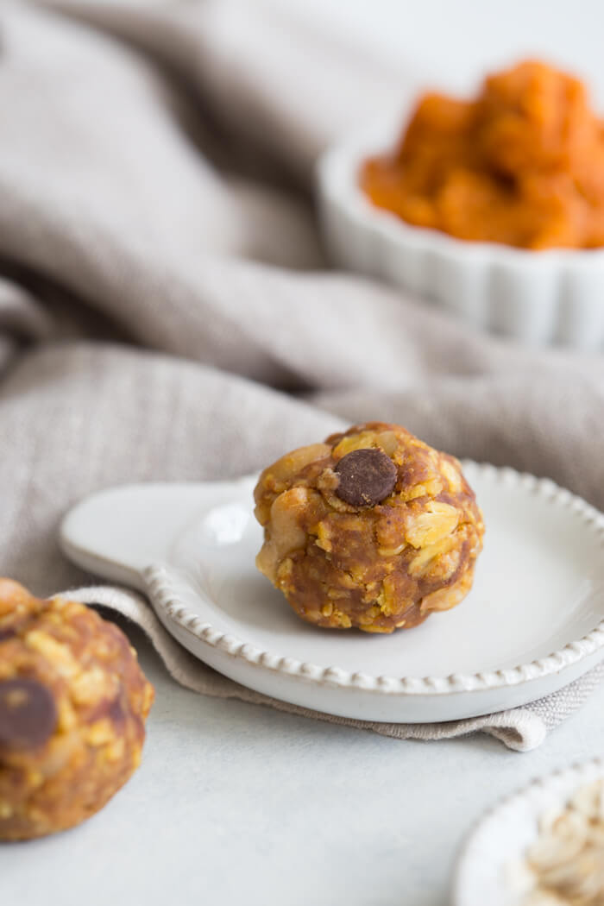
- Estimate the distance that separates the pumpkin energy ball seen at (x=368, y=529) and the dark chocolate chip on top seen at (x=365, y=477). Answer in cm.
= 0.8
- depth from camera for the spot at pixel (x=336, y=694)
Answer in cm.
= 24.4
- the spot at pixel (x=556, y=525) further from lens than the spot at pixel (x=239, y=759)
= yes
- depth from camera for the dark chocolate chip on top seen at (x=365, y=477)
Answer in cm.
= 25.4
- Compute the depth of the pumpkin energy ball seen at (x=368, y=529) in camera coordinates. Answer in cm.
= 25.3
